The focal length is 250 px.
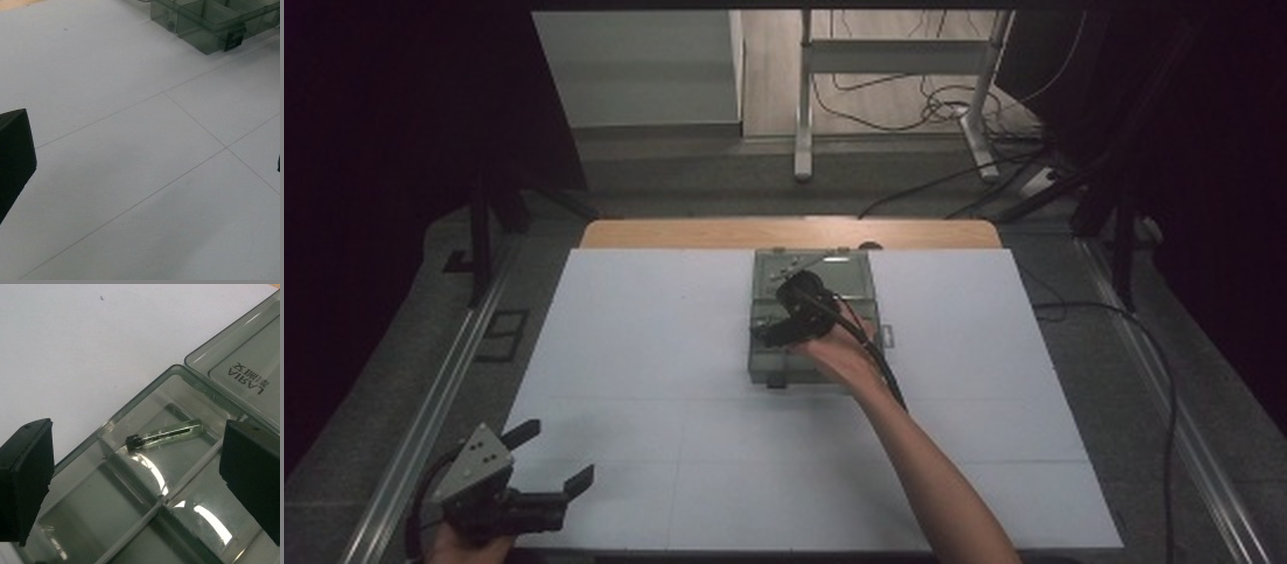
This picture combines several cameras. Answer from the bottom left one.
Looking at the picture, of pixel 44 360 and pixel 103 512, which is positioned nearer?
pixel 103 512

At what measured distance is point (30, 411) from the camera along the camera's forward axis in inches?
7.36

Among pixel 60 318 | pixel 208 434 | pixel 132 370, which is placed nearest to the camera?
pixel 208 434

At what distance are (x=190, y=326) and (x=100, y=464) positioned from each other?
0.139m

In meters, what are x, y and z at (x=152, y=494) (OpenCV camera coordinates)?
(0.007, 0.044, 0.159)

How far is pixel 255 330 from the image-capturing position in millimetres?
203

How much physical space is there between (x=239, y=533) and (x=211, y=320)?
166 mm

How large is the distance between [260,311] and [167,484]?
0.520 feet

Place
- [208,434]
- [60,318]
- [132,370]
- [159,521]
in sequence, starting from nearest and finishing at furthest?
[159,521]
[208,434]
[132,370]
[60,318]

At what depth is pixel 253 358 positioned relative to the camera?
0.192 m

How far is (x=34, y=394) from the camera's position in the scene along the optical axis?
0.194m

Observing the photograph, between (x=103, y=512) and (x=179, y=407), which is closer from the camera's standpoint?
(x=103, y=512)

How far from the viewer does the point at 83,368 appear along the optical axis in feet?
0.665

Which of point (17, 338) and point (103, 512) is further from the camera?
point (17, 338)

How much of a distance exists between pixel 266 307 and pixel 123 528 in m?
0.202

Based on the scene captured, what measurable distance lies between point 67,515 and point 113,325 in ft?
0.527

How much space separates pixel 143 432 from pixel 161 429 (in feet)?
0.042

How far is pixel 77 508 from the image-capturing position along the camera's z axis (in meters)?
0.155

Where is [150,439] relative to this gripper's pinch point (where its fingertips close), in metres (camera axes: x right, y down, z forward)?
(0.009, 0.004, 0.059)

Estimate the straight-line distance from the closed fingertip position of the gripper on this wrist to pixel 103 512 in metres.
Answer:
0.067

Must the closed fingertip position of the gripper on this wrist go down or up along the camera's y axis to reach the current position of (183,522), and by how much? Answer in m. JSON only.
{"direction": "down", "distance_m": 0.051}

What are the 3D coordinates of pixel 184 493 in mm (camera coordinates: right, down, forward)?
(27, 43, 159)

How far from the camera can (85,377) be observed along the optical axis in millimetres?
199

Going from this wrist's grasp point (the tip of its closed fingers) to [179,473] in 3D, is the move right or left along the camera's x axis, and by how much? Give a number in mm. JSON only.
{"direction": "right", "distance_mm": 27}

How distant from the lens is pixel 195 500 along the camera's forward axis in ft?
0.517

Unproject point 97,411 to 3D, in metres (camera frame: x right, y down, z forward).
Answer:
(-0.032, -0.009, 0.186)

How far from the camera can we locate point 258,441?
83mm
